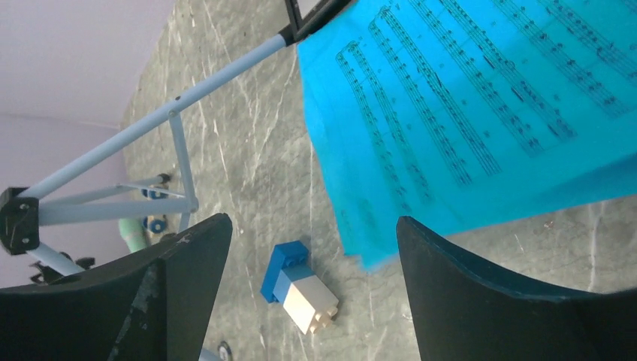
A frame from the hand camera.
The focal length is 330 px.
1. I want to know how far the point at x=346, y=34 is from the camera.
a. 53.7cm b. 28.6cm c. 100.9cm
b
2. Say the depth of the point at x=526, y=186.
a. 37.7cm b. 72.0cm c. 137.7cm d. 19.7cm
d
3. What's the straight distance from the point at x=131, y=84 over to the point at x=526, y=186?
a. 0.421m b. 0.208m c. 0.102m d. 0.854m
d
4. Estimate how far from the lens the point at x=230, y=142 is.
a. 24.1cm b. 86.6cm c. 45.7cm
c
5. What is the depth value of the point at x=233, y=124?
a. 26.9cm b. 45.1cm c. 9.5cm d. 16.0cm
b
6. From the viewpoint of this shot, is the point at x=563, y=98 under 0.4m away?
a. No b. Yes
b
